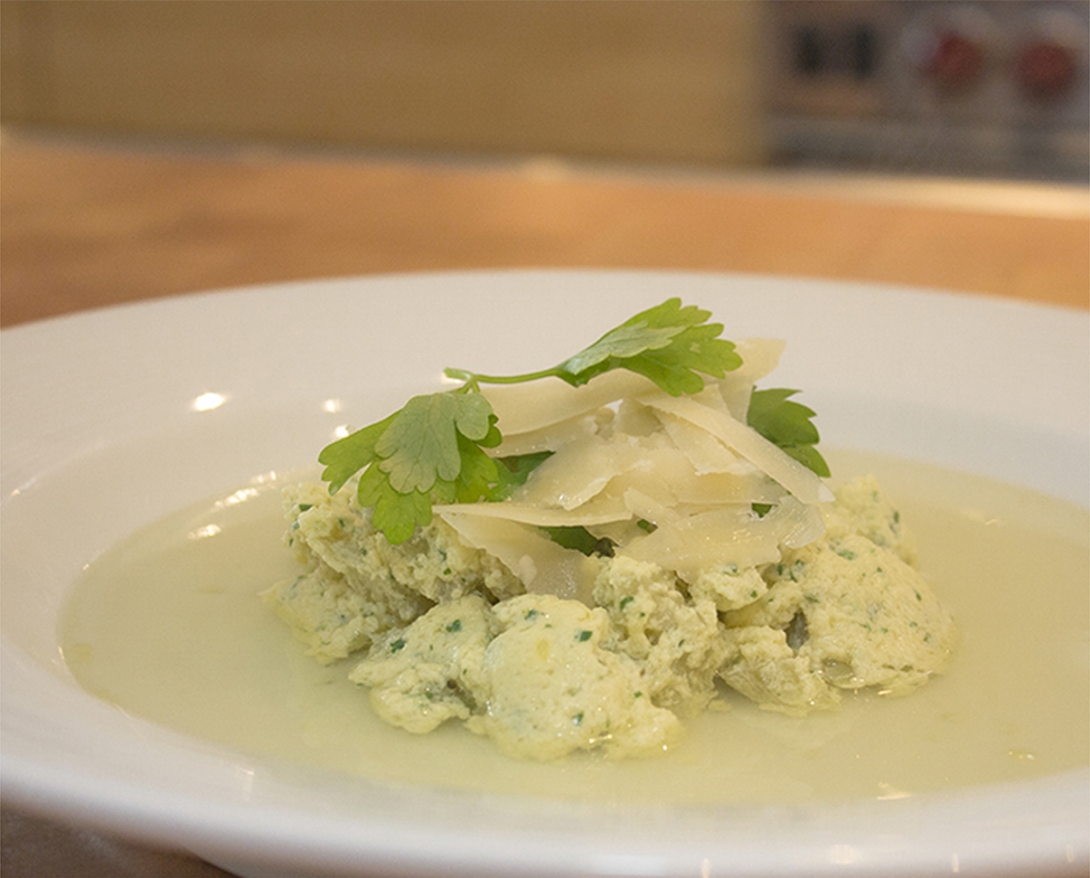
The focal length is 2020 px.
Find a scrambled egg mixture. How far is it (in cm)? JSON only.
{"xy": [624, 606], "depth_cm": 33.1}
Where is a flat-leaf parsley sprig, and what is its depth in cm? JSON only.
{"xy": [471, 429], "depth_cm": 34.3}
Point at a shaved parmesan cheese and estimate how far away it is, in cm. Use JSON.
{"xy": [726, 538], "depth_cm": 34.5}
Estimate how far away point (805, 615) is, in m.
0.349
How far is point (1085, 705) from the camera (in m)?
0.345
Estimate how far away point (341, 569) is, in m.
0.357
